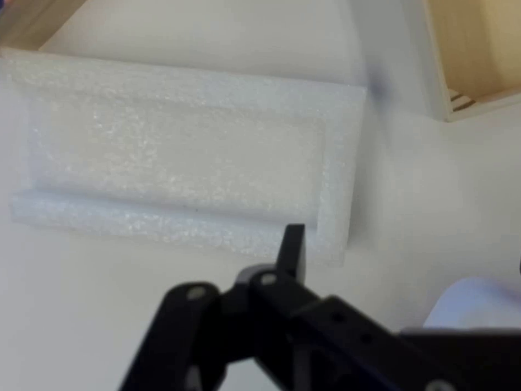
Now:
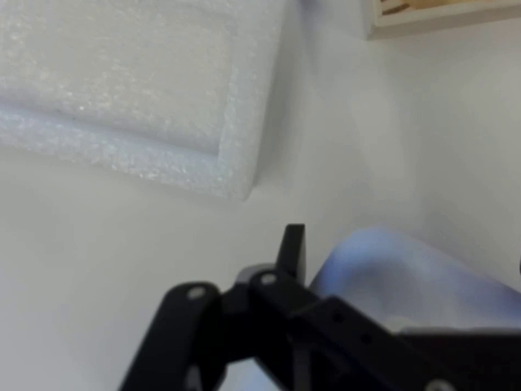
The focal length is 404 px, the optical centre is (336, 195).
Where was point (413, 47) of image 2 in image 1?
[474, 118]
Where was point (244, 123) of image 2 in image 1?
[337, 203]
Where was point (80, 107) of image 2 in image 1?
[201, 201]
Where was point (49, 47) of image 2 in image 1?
[176, 157]
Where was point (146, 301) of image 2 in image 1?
hidden
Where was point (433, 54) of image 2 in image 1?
[493, 122]
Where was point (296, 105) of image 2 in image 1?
[375, 178]
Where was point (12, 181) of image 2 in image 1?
[146, 264]
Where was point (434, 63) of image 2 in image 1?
[495, 129]
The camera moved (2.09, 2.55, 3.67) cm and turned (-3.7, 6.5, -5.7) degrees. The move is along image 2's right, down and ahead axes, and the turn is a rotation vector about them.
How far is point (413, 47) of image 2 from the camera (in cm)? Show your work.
Same point in image 1: (474, 118)
Lens distortion: small
Without the rotation = (474, 118) rotated by (3.7, -6.5, 5.7) degrees = (434, 105)
Parallax in y = 105 - 47 = 58 px
Pixels from centre = 105 - 195 = -90 px
Depth = (focal length × move down - pixels from centre × move ahead) / parallax = (404 × 2.55 - (-90) × 3.67) / 58 = (1030.2 - (-330.3)) / 58 = 1360.5 / 58 = 23.5 cm
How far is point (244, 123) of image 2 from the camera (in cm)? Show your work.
Same point in image 1: (337, 203)
Lens distortion: small
Without the rotation = (337, 203) rotated by (3.7, -6.5, 5.7) degrees = (292, 175)
Parallax in y = 175 - 123 = 52 px
Pixels from centre = 175 - 195 = -20 px
Depth = (focal length × move down - pixels from centre × move ahead) / parallax = (404 × 2.55 - (-20) × 3.67) / 52 = (1030.2 - (-73.4)) / 52 = 1103.6 / 52 = 21.2 cm
